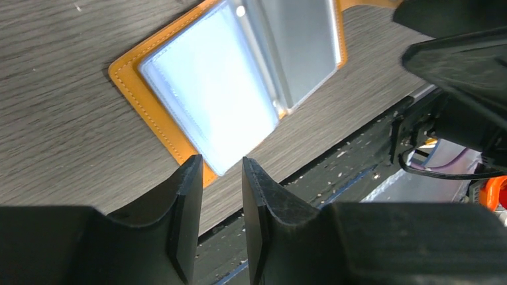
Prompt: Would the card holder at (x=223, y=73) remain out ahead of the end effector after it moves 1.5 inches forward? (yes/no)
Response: yes

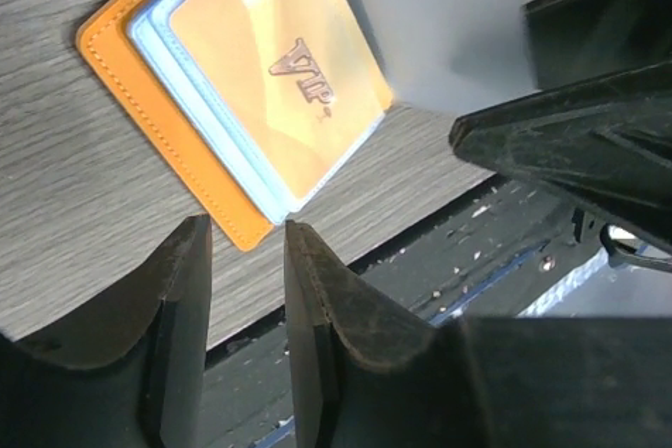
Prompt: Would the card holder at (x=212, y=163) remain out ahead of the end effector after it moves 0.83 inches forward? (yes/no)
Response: yes

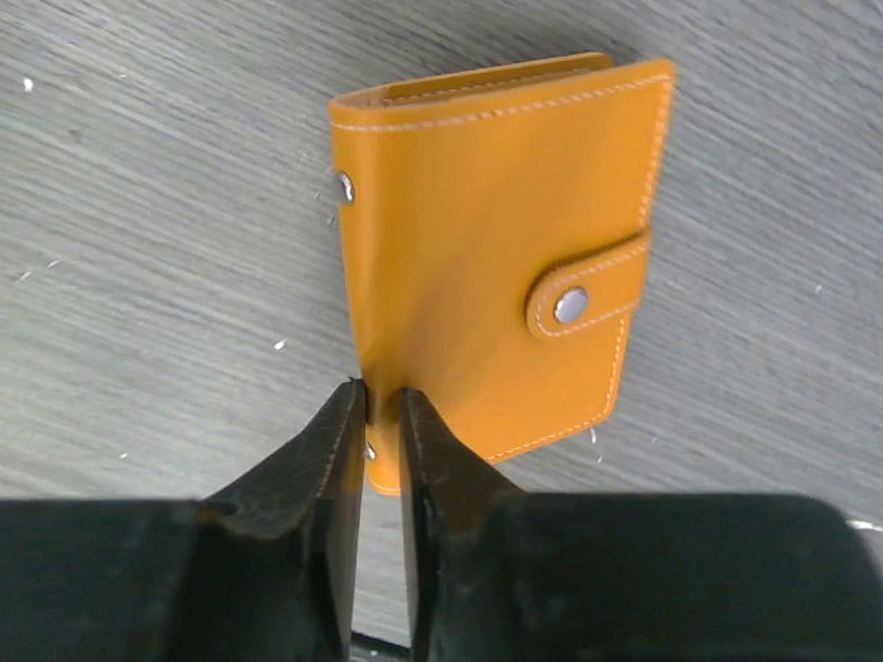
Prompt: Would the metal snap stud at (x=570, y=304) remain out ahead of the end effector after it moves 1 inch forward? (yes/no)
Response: no

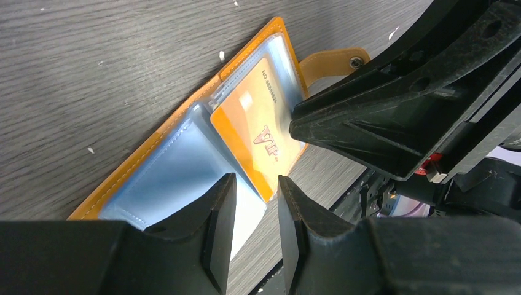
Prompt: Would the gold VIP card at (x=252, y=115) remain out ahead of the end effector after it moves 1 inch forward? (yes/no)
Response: yes

